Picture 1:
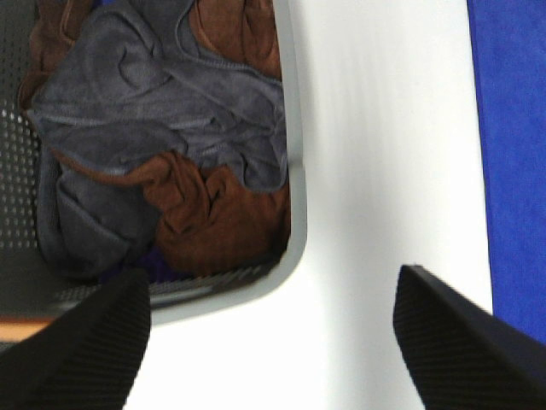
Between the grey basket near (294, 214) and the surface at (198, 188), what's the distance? 18.1 cm
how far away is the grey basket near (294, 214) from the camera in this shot 24.9 cm
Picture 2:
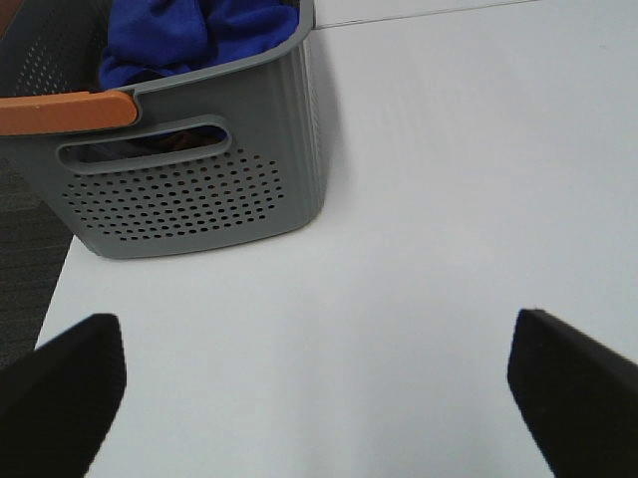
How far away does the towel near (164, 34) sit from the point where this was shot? 52.1 cm
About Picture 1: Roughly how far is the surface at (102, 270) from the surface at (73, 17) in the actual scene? 24.9 cm
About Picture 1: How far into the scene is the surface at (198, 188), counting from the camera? 40.8 cm
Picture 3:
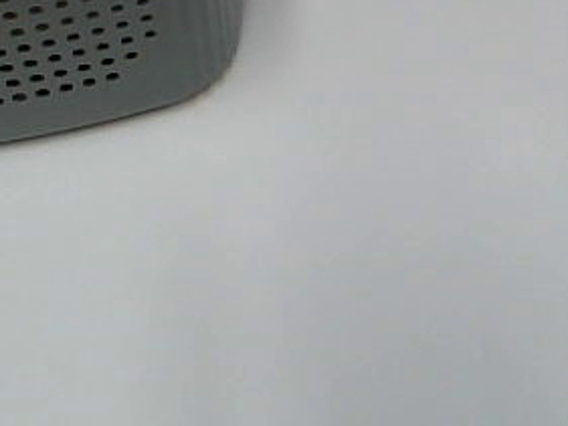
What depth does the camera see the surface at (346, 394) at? 38.2 cm
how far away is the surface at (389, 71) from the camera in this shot 46.1 cm
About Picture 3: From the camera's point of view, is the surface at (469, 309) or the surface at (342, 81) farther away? the surface at (342, 81)
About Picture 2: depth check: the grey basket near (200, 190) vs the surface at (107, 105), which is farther the grey basket near (200, 190)
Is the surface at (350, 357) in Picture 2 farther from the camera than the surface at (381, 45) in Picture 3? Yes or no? no
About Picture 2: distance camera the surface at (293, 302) 41.5 cm
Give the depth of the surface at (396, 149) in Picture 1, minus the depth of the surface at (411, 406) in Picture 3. 5.8 cm
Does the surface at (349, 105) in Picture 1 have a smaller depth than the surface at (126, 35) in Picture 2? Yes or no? yes
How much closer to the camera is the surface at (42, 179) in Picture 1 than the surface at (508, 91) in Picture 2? 16.2 cm
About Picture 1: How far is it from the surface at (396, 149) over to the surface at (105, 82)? 29.6 cm
